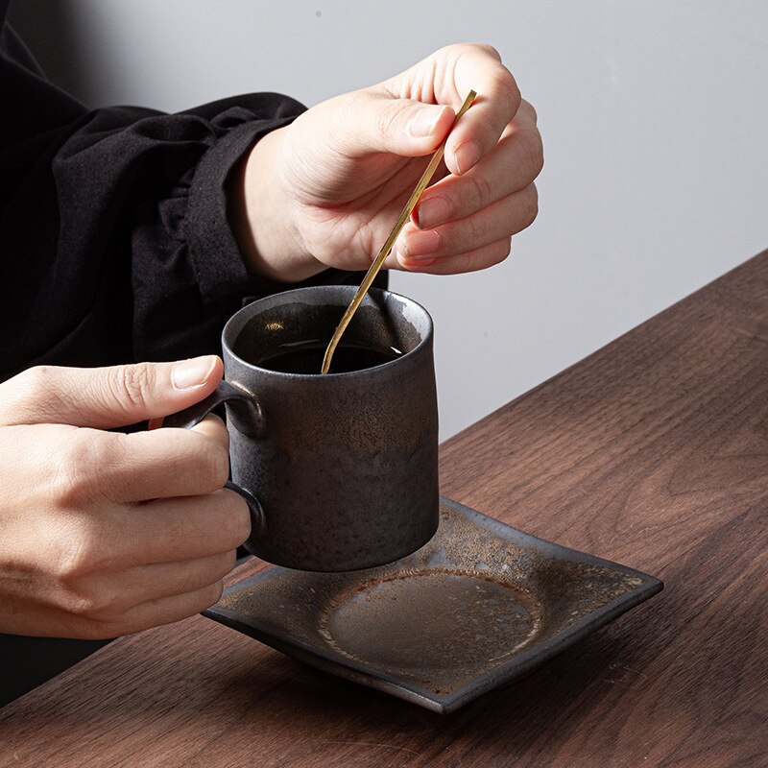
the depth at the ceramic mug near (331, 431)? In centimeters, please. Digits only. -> 58.5
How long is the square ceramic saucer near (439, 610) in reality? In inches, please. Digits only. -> 6.8
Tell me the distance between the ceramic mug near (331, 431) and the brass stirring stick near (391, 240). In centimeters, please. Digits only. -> 9.1
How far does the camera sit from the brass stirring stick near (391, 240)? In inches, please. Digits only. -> 25.1
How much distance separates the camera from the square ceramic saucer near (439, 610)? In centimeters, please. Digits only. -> 64.4
